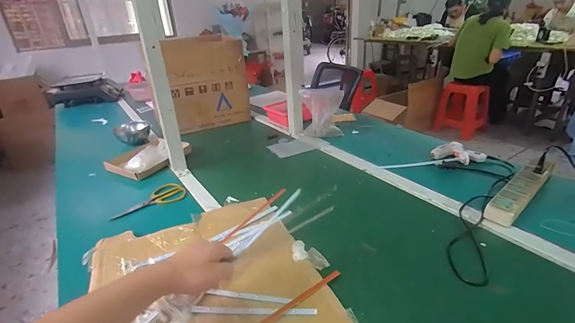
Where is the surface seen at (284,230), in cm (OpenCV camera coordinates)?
(-0.7, 14.7, 67.0)

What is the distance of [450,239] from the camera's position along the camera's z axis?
62.1cm

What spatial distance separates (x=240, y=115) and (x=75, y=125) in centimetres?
82.5

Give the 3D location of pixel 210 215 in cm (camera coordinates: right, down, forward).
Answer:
(-18.1, 12.5, 73.9)

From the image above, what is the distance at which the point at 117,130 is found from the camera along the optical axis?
115.0 cm

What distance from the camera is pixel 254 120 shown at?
4.639 ft

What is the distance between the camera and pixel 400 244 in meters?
0.635

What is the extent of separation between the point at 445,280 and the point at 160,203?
668 mm

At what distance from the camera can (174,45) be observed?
1.139 m

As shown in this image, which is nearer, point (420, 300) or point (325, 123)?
point (420, 300)

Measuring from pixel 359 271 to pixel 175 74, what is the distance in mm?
963

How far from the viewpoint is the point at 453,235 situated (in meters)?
0.627

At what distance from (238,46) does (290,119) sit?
0.368 metres

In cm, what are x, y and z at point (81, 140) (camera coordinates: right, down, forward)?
(-84.3, -8.5, 129.5)

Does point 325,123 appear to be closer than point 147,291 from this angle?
No

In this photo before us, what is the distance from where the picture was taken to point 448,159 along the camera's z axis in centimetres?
90.4

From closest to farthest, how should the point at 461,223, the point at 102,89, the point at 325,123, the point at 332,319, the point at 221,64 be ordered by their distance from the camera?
1. the point at 332,319
2. the point at 461,223
3. the point at 325,123
4. the point at 221,64
5. the point at 102,89

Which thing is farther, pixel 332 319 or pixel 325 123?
pixel 325 123

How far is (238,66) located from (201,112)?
24.2 cm

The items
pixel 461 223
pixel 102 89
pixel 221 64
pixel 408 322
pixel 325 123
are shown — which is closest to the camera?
pixel 408 322

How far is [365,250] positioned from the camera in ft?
2.105

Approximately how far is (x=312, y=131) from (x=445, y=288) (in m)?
0.692

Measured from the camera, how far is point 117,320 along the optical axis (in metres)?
0.335
